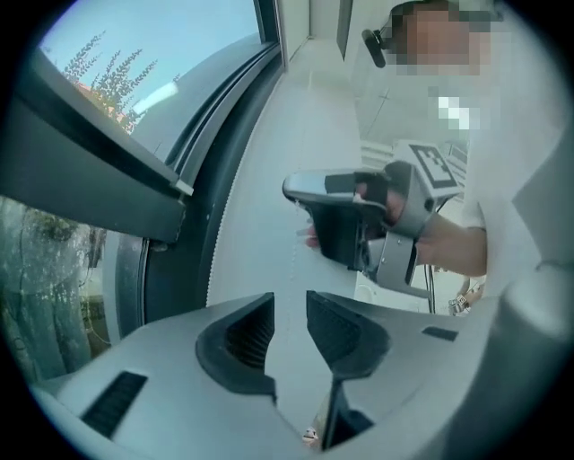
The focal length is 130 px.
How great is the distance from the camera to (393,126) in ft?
4.244

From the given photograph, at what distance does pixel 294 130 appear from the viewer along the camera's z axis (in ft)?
0.796

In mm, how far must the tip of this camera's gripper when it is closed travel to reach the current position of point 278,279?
92

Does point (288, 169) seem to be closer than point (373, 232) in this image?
No

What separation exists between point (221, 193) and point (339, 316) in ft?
0.695

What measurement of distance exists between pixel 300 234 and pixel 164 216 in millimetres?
200

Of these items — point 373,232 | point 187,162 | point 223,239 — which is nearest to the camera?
point 373,232

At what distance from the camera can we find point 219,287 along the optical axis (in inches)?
7.76

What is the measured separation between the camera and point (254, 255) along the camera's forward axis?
20.5 cm

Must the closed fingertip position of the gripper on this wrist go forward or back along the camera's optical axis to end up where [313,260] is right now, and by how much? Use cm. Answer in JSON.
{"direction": "forward", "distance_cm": 8.8}

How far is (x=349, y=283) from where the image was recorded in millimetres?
188

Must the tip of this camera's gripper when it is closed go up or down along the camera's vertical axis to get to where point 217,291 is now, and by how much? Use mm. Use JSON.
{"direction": "down", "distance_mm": 50}

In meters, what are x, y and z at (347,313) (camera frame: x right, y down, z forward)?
(0.034, 0.049, 0.068)

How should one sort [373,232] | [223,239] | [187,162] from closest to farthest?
[373,232] → [187,162] → [223,239]

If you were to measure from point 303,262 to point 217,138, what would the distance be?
10.60 inches

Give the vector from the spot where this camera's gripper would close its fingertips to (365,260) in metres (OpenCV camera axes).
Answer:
(0.066, -0.023, 0.009)

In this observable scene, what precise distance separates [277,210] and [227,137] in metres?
0.170

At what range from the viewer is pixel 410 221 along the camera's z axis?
0.088 m

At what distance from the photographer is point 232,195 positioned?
22.5 cm

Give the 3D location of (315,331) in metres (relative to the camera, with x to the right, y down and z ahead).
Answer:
(0.022, 0.086, 0.097)

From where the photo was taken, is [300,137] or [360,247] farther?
[300,137]

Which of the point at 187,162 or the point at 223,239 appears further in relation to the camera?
the point at 223,239

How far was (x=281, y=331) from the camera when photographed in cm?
18.1

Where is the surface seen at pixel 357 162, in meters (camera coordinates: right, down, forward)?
(0.126, -0.122, 0.218)

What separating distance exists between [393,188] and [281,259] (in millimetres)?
166

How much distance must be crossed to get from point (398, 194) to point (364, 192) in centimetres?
3.1

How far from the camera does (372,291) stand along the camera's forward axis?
4.439 ft
